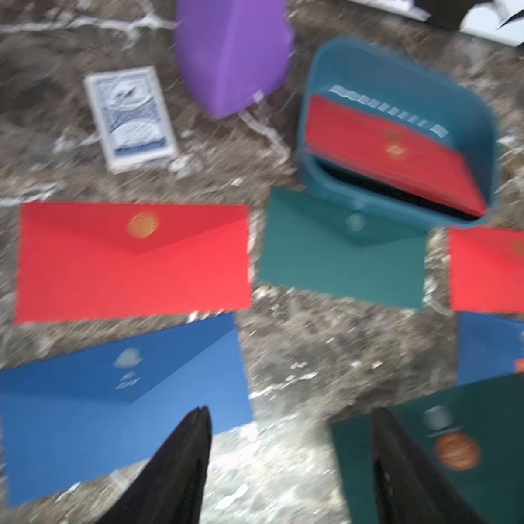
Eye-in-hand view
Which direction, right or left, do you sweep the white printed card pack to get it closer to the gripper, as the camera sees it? right
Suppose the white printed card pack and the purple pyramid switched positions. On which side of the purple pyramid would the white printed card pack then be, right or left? right
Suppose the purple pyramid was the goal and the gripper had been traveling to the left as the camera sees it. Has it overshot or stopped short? stopped short
